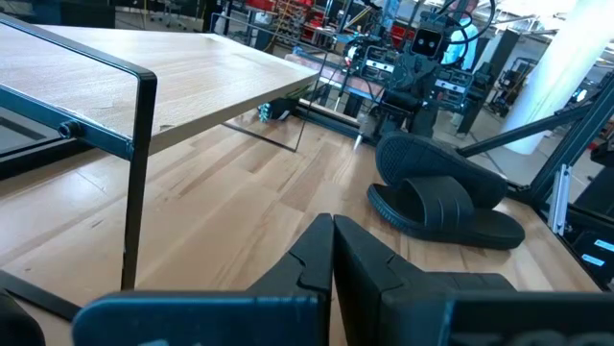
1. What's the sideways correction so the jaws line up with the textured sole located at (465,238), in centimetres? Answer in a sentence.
Laterally, the textured sole located at (465,238) lies away from the gripper tips by 21.6 centimetres to the right.
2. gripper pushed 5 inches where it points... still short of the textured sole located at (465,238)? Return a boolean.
true
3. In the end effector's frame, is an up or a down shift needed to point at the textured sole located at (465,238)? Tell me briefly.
It's down in the gripper's frame.
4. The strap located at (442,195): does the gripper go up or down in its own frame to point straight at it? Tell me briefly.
It's down.
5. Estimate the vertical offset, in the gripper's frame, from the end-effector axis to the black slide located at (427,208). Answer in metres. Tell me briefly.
Go 0.135 metres down.
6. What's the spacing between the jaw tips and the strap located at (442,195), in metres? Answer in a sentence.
The strap located at (442,195) sits 0.385 metres from the gripper's fingertips.
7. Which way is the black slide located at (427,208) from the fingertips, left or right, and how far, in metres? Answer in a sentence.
Centering the tool tip on the black slide located at (427,208) calls for a sideways translation of 0.154 metres to the right.
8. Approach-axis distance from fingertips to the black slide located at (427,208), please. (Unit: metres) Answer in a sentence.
The axial distance from the jaws to the black slide located at (427,208) is 0.296 metres.
